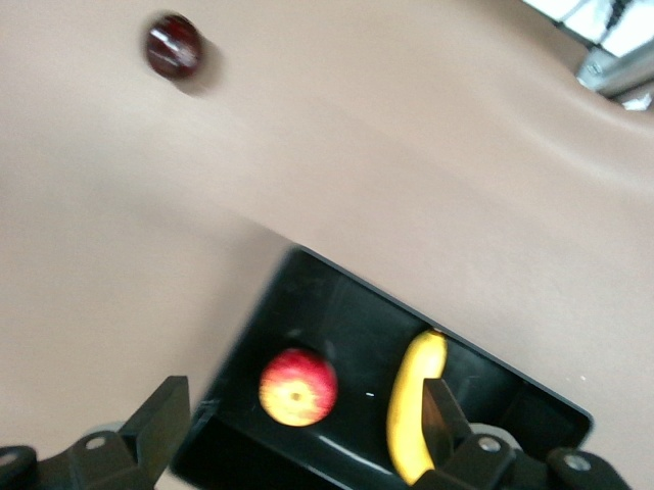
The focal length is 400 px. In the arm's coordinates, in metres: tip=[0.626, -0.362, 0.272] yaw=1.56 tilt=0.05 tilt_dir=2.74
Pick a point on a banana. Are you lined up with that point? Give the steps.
Banana: pixel (425, 356)
Where the gripper would land: (316, 295)
Gap right in the image ~ 0.114 m
Gap up in the image ~ -0.064 m
Image right, in the arm's axes = (cos(yaw), sin(yaw)) = (cos(1.56), sin(1.56)) = (0.011, 1.000)
Image up, in the arm's axes = (-sin(yaw), cos(yaw)) = (-1.000, 0.011)
Move = gap right * image right + gap up * image up = 0.114 * (0.011, 1.000) + (-0.064) * (-1.000, 0.011) = (0.065, 0.113) m
Goal = tip + move = (0.626, -0.362) + (0.065, 0.113) = (0.691, -0.249) m
Distance to move = sqrt(0.065**2 + 0.113**2) = 0.130 m
Lined up (within 0.02 m)? 0.130 >= 0.02, so no
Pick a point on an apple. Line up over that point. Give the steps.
Apple: pixel (298, 387)
Where the gripper would land: (316, 295)
Gap right in the image ~ -0.018 m
Gap up in the image ~ -0.081 m
Image right, in the arm's axes = (cos(yaw), sin(yaw)) = (cos(1.56), sin(1.56)) = (0.011, 1.000)
Image up, in the arm's axes = (-sin(yaw), cos(yaw)) = (-1.000, 0.011)
Move = gap right * image right + gap up * image up = -0.018 * (0.011, 1.000) + (-0.081) * (-1.000, 0.011) = (0.081, -0.019) m
Goal = tip + move = (0.626, -0.362) + (0.081, -0.019) = (0.707, -0.381) m
Distance to move = sqrt(0.081**2 + (-0.019)**2) = 0.083 m
Lined up before moving (within 0.02 m)? 0.083 >= 0.02, so no
